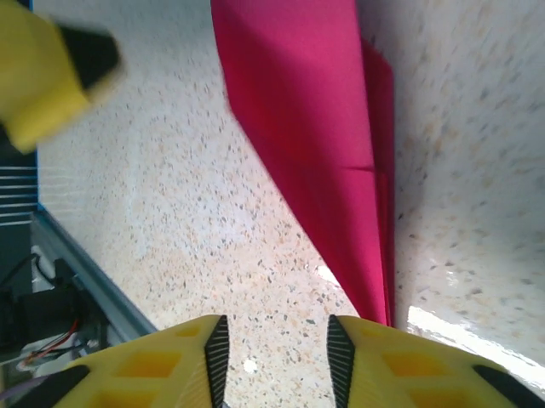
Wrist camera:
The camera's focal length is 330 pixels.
Which one is deeper in the image, the point at (277, 40) or the point at (507, 176)?
point at (277, 40)
Which one is deeper in the image, the point at (282, 71) or the point at (81, 371)?
point at (282, 71)
Which one is deeper in the image, the point at (495, 93) or the point at (170, 179)?
point at (170, 179)
Depth reading at the point at (148, 330), in centimeters? Leave out the unit.
31.7
